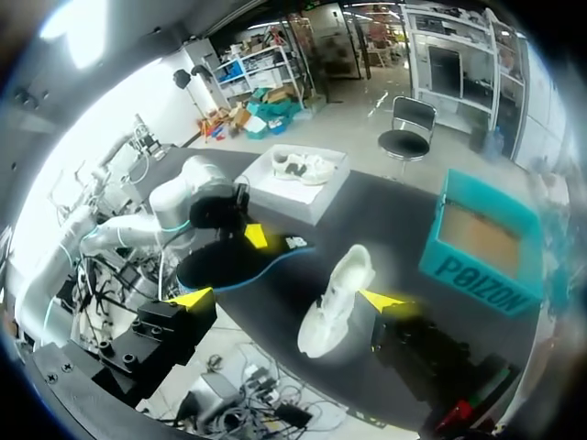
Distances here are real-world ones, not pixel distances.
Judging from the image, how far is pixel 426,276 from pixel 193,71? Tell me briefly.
Around 527.0cm, point to point.
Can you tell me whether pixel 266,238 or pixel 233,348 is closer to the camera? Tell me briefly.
It looks like pixel 266,238 is nearer.
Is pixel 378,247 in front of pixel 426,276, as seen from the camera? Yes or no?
no
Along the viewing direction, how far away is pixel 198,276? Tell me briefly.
It's 19.9cm away.
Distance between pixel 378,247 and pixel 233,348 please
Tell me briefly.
About 122.1cm, straight-line.
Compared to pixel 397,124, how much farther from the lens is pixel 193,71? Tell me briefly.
It's 105.9cm farther away.
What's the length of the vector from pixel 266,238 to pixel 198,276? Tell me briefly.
It comes to 13.7cm.
